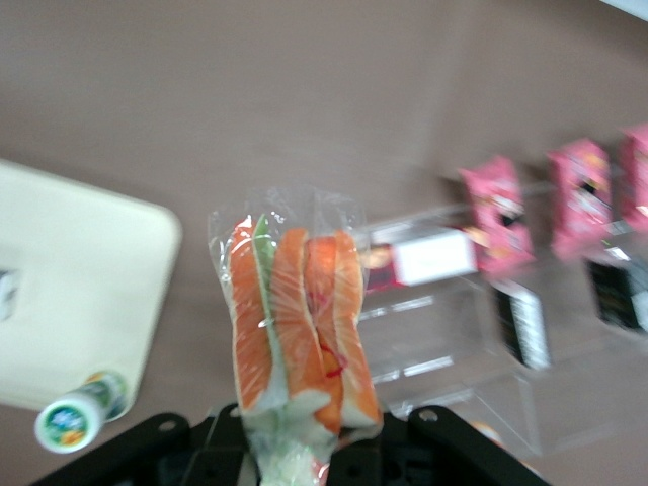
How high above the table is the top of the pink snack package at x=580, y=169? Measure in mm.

Around 69 millimetres

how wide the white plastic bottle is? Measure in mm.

Around 52 millimetres

